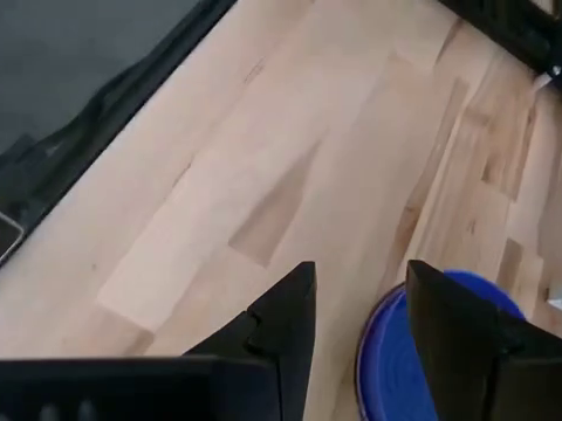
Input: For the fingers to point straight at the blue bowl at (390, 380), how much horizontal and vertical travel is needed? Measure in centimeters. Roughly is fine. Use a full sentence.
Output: Along its own axes, the gripper should go toward the blue bowl by 3 cm to the right and 13 cm down.
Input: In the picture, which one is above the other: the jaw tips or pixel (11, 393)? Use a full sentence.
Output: The jaw tips appear above pixel (11, 393) in the picture.
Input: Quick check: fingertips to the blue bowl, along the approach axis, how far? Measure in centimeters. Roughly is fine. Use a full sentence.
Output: Along the gripper's pointing direction, the blue bowl lies ahead of the fingertips by 9 cm.
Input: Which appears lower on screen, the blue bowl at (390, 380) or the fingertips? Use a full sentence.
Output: The blue bowl at (390, 380) is lower in the photo.
